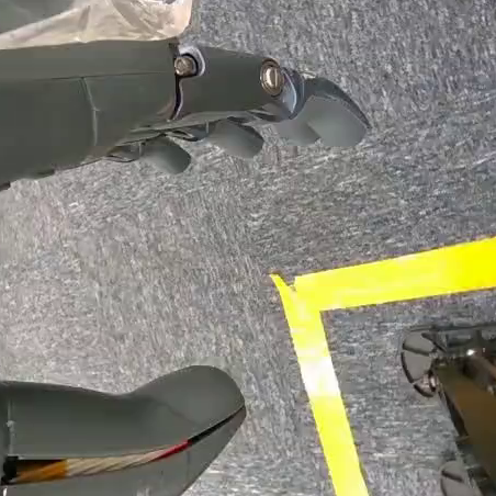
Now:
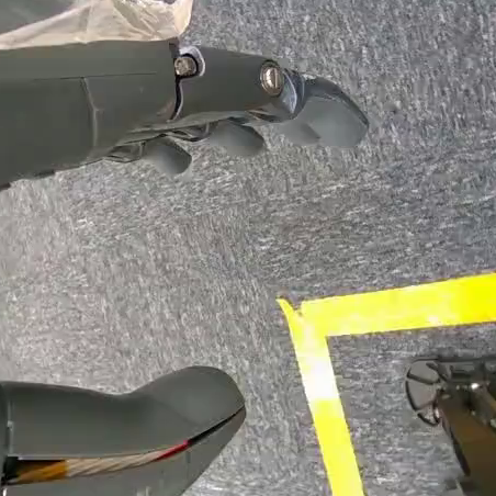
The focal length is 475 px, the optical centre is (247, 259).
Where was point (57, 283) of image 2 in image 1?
[50, 269]
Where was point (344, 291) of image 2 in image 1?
[337, 264]
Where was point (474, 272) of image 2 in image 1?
[469, 238]
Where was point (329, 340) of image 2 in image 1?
[323, 315]
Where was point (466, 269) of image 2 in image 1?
[461, 236]
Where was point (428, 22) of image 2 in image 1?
out of view
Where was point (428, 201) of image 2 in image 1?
[421, 167]
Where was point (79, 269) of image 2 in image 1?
[71, 254]
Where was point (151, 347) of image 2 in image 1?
[145, 330]
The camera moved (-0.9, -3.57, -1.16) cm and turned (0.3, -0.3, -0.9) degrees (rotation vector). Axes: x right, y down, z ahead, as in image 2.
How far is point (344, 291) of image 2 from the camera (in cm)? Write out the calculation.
In image 1: (337, 264)
Lens distortion: small
Without the rotation = (337, 264) rotated by (-0.3, 0.3, 0.9) degrees = (339, 268)
Disparity in y = 268 - 291 = -23 px
Pixels from centre = 268 - 259 = 9 px
Depth = (focal length × move down - pixels from centre × move ahead) / disparity = (475 × (-3.57) - 9 × (-1.16)) / (-23) = (-1695.75 - (-10.44)) / (-23) = -1685.31 / (-23) = 73.3 cm
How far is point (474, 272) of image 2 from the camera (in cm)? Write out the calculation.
In image 1: (469, 238)
Lens distortion: small
Without the rotation = (469, 238) rotated by (-0.3, 0.3, 0.9) degrees = (472, 244)
Disparity in y = 244 - 272 = -28 px
Pixels from centre = 244 - 259 = -15 px
Depth = (focal length × move down - pixels from centre × move ahead) / disparity = (475 × (-3.57) - (-15) × (-1.16)) / (-28) = (-1695.75 - 17.4) / (-28) = -1713.15 / (-28) = 61.2 cm
